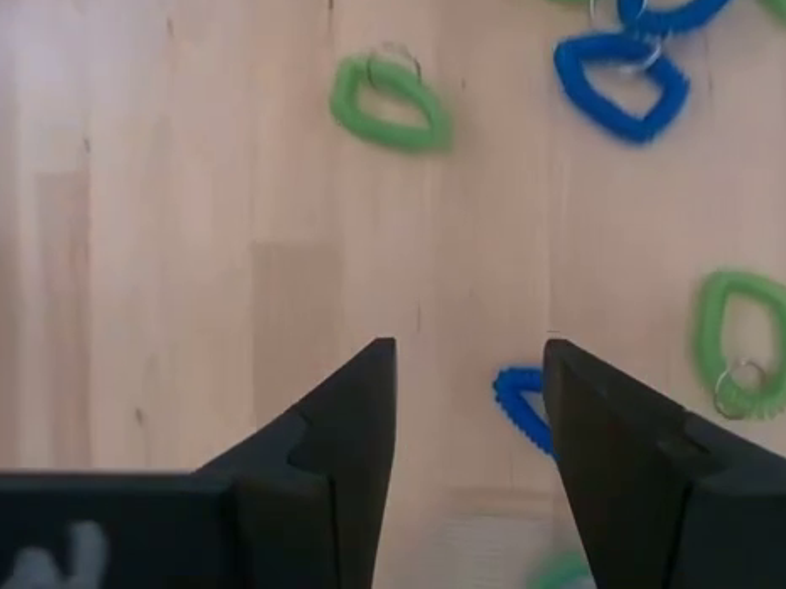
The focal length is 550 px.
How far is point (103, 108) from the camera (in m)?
0.286
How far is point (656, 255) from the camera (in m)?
0.228
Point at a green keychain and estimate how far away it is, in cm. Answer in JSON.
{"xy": [742, 402], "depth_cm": 21.8}
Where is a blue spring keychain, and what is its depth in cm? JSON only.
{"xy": [629, 48], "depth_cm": 22.6}
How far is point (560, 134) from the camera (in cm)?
23.8
